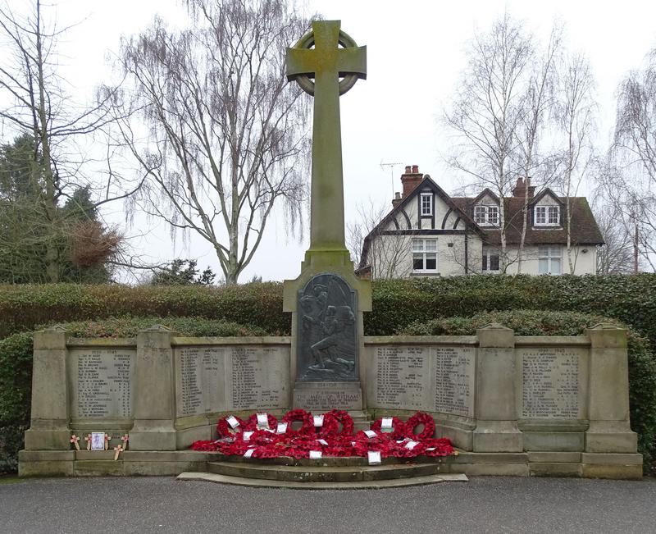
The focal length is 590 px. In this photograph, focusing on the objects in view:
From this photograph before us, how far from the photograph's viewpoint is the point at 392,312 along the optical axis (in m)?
11.9

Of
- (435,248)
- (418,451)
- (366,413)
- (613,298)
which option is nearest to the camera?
(418,451)

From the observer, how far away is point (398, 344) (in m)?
9.27

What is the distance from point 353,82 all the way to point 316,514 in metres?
6.96

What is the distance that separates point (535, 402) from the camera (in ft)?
26.0

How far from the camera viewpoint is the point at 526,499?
6574 mm

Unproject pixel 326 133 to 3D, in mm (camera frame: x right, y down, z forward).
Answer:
(-20, -2208, 9750)

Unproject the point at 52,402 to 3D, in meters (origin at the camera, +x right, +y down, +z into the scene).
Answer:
(-3.75, 1.84, 8.02)

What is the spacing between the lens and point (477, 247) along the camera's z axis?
32594mm

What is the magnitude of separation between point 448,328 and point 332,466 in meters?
2.94

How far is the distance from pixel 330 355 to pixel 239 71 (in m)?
15.9

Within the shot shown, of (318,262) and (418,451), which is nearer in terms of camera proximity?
(418,451)

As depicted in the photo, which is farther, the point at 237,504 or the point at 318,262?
the point at 318,262

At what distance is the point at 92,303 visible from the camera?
11.7m

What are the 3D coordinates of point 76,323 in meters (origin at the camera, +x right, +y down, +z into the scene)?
(-4.06, 0.91, 9.52)

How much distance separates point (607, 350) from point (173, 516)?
224 inches

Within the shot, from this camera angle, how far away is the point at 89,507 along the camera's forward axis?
6430 millimetres

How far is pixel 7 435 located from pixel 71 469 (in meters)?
1.32

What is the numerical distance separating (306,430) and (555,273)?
28.4 meters

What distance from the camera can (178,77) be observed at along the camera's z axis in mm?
21547

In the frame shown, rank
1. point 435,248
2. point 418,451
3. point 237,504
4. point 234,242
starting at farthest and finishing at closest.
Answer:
point 435,248
point 234,242
point 418,451
point 237,504

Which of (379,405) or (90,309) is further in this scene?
(90,309)

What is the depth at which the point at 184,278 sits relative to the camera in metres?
22.9
